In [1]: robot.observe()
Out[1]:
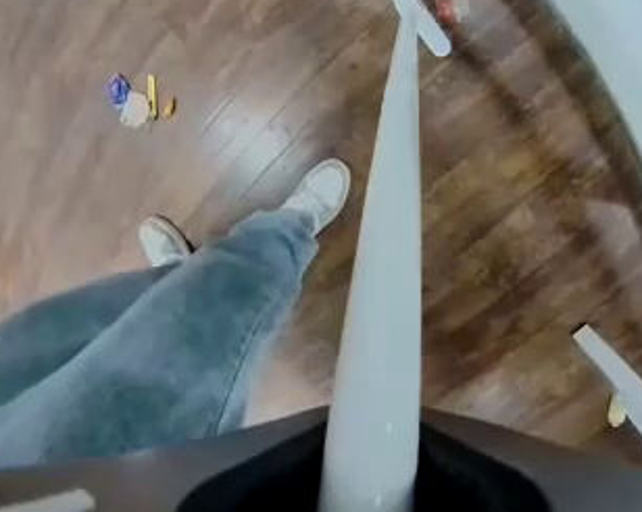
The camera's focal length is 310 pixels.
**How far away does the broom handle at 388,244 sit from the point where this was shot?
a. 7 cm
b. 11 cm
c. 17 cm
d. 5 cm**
b. 11 cm

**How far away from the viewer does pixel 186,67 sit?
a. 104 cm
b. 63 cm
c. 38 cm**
b. 63 cm

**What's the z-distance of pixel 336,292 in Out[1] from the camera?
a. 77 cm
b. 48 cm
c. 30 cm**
a. 77 cm

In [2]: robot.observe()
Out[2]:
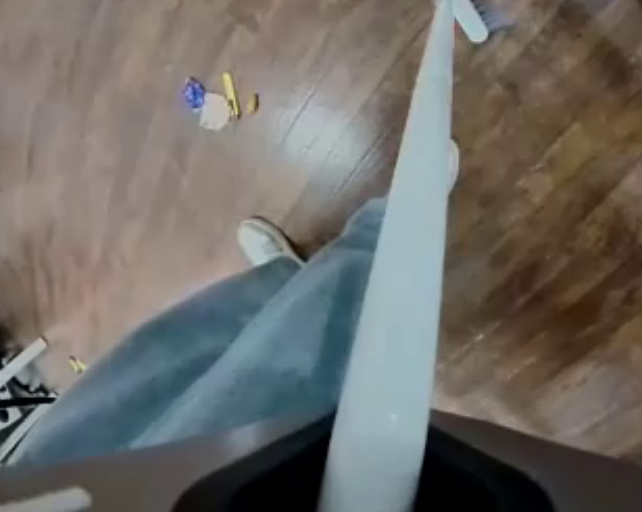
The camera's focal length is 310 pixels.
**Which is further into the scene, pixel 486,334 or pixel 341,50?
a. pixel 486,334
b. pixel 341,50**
a. pixel 486,334

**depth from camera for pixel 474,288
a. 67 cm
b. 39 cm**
a. 67 cm

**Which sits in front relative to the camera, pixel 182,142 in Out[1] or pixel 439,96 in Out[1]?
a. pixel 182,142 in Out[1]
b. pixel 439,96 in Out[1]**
b. pixel 439,96 in Out[1]

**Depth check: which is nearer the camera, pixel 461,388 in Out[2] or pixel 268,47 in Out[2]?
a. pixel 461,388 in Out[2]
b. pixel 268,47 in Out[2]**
b. pixel 268,47 in Out[2]

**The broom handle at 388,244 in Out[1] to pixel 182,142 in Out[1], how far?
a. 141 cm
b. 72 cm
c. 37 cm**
b. 72 cm

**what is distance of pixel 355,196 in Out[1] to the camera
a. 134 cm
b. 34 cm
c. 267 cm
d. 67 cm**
d. 67 cm

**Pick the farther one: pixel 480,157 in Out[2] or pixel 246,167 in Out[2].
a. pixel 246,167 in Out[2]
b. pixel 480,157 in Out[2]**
a. pixel 246,167 in Out[2]

